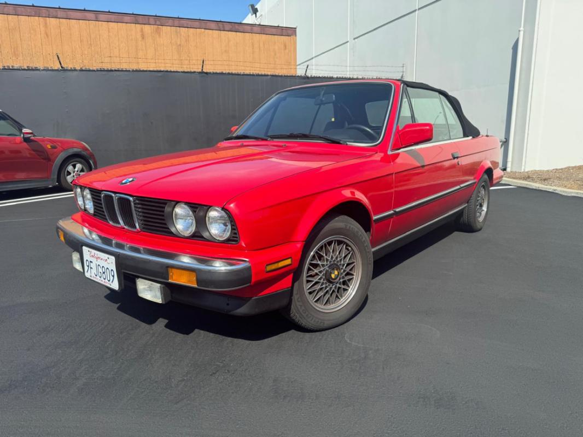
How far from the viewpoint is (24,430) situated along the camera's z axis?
6.13 feet

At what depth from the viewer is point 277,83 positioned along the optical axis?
37.5 ft

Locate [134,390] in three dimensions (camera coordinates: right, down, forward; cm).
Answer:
(-79, 87, 214)

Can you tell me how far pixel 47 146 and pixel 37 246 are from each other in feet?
11.9

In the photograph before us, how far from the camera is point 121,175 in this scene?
2.64m

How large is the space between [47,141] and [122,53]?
916 cm

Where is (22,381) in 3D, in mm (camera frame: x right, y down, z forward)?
(-1405, 850, 2219)

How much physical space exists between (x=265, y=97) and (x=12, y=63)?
905 centimetres

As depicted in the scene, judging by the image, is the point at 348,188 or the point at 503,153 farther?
the point at 503,153

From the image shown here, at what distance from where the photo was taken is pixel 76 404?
6.67 feet

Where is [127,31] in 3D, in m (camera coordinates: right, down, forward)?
(-5.84, -6.68, 15.13)

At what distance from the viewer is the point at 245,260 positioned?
210cm

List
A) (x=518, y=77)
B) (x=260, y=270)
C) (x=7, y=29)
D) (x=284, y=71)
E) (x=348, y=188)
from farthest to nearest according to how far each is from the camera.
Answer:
(x=284, y=71), (x=7, y=29), (x=518, y=77), (x=348, y=188), (x=260, y=270)

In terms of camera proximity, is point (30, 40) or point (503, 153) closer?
point (503, 153)

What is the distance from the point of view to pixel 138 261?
225 cm

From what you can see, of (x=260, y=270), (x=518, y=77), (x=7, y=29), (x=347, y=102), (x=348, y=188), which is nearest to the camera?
(x=260, y=270)

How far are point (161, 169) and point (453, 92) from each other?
10689 millimetres

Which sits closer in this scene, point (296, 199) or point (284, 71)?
point (296, 199)

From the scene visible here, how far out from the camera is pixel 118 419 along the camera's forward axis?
1.93m

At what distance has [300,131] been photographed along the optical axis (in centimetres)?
349

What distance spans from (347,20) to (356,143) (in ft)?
55.3

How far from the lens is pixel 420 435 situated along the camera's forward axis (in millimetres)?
1818

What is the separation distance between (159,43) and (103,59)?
6.86ft
